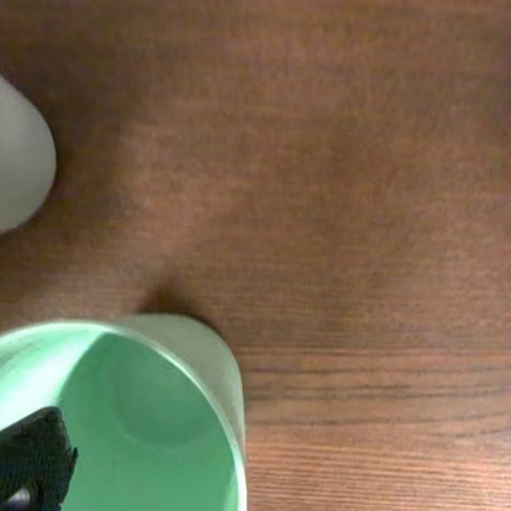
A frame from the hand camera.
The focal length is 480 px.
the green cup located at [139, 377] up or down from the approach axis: down
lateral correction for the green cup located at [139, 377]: left
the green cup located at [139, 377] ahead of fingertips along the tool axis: 7.7 centimetres
